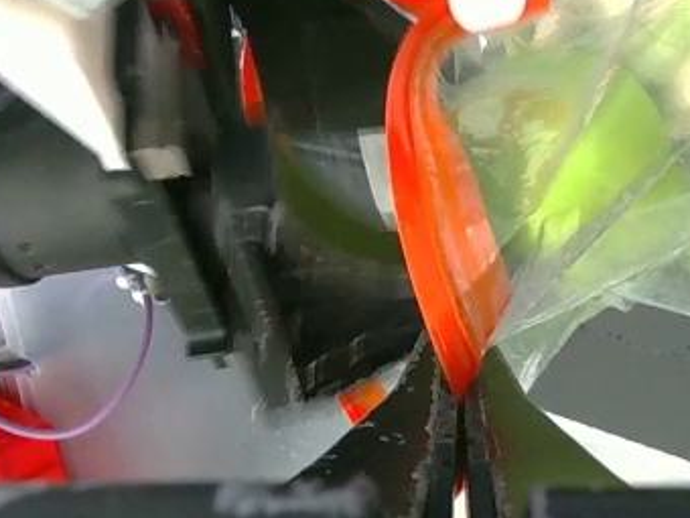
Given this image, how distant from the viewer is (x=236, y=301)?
7.39 inches

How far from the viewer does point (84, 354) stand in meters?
0.805

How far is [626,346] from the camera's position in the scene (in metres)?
0.387

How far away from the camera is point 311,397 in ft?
0.665

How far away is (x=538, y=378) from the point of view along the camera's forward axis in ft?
1.419

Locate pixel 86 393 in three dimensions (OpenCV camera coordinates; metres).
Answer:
(-0.251, 0.132, 0.834)

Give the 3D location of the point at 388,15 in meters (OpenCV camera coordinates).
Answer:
(0.012, -0.065, 0.213)

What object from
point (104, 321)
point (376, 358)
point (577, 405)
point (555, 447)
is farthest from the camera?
point (104, 321)

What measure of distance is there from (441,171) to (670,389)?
294mm

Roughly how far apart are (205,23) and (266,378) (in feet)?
0.267

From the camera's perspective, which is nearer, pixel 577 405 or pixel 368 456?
pixel 368 456

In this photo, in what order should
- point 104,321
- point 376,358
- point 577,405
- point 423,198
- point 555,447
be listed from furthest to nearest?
point 104,321 > point 577,405 > point 376,358 > point 423,198 > point 555,447

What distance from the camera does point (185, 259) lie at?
0.176m

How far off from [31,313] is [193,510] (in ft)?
2.879

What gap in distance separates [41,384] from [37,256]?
764 millimetres

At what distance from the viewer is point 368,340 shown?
202 millimetres

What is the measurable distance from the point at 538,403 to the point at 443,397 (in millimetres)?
16

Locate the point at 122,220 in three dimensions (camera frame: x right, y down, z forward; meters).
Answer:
(-0.044, -0.008, 0.167)

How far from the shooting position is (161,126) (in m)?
0.154

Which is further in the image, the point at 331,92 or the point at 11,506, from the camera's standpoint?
the point at 331,92

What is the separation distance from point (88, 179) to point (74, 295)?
2.078 feet

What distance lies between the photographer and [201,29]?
0.169m

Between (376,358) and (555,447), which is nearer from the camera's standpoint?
(555,447)
